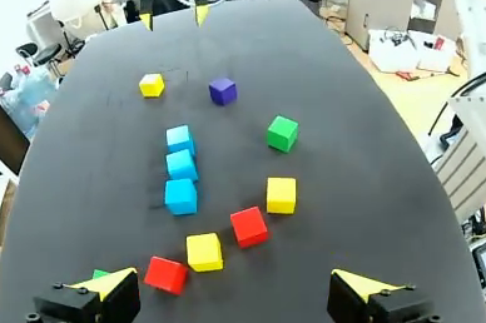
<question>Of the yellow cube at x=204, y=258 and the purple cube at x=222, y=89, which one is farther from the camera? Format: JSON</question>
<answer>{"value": "purple cube"}</answer>
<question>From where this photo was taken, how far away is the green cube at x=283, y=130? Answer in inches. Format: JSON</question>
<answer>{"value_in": 12.8}</answer>
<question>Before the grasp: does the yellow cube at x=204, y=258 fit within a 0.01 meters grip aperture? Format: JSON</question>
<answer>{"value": false}</answer>
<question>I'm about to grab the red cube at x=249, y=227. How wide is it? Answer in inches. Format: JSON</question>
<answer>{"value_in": 1.3}</answer>
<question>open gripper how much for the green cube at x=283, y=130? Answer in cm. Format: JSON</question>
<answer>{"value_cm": 3.8}</answer>
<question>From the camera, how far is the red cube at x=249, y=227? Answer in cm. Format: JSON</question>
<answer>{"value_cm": 26.1}</answer>
